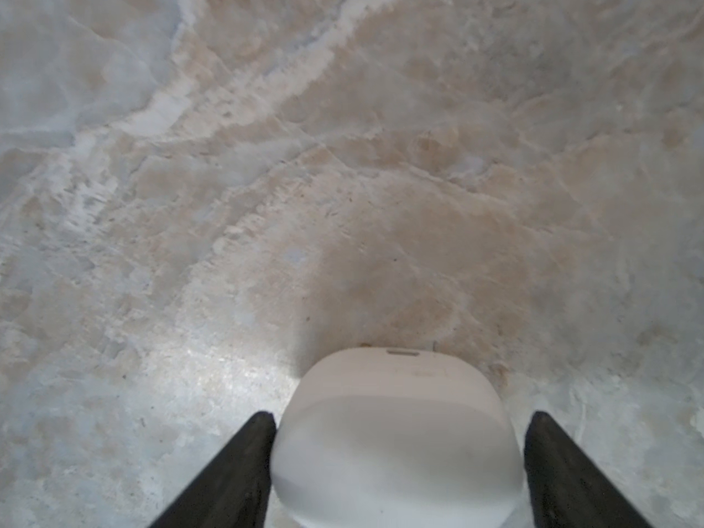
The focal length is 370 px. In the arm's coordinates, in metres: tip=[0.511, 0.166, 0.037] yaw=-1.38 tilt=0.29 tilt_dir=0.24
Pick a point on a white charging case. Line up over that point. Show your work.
White charging case: pixel (396, 438)
Going straight down, the gripper lands at: (388, 436)
Offset right in the picture ~ 0.002 m
Offset up in the picture ~ 0.010 m
Picture right, in the arm's axes = (cos(yaw), sin(yaw)) = (cos(-1.38), sin(-1.38)) = (0.190, -0.982)
Picture up, in the arm's axes = (-sin(yaw), cos(yaw)) = (0.982, 0.190)
Move = offset right * picture right + offset up * picture up = 0.002 * (0.190, -0.982) + 0.010 * (0.982, 0.190) = (0.010, 0.000) m
New position = tip + move = (0.511, 0.166) + (0.010, 0.000) = (0.521, 0.166) m
Distance to move = sqrt(0.010**2 + 0.000**2) = 0.010 m
Lined up before the move (within 0.02 m)? 0.010 < 0.02, so yes
